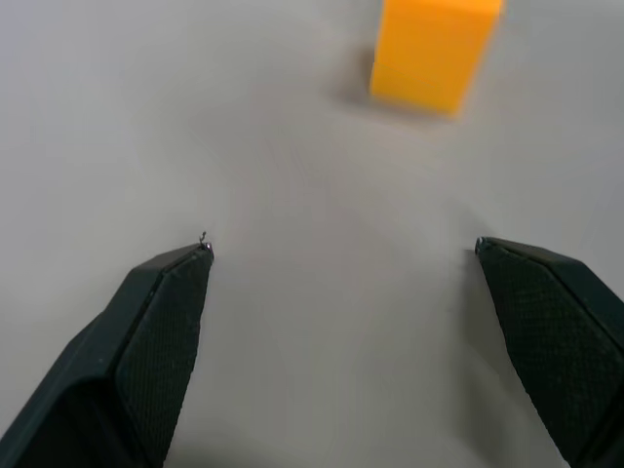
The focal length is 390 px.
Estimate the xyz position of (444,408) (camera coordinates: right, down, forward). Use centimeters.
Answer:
(3.0, 4.0, 8.7)

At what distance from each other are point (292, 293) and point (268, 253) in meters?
0.013

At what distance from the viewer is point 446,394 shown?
0.089 metres

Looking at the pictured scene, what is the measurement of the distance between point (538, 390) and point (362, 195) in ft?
0.215

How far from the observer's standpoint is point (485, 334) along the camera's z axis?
0.314ft

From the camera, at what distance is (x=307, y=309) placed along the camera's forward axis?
0.325 feet

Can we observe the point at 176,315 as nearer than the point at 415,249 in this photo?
Yes

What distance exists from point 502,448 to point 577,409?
2.6cm

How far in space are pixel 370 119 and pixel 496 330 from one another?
7.5 cm

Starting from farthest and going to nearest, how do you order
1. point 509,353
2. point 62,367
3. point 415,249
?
point 415,249
point 509,353
point 62,367

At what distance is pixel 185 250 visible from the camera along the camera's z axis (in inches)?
3.76

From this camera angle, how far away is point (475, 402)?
88 mm

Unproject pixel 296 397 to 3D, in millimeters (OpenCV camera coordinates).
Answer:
(-3, 37, 88)

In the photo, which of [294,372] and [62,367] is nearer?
[62,367]

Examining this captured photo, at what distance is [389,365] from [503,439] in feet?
0.094

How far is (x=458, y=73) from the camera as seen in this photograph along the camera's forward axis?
4.42 inches

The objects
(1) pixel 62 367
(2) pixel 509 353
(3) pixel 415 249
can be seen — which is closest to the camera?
(1) pixel 62 367

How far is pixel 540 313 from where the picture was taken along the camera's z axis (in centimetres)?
7.3

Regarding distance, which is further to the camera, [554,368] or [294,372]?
[294,372]

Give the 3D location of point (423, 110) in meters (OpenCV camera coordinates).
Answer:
(0.037, -0.042, 0.128)

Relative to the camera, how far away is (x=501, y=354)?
93 millimetres

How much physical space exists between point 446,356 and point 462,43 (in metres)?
0.083

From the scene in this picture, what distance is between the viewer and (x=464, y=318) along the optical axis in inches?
3.86
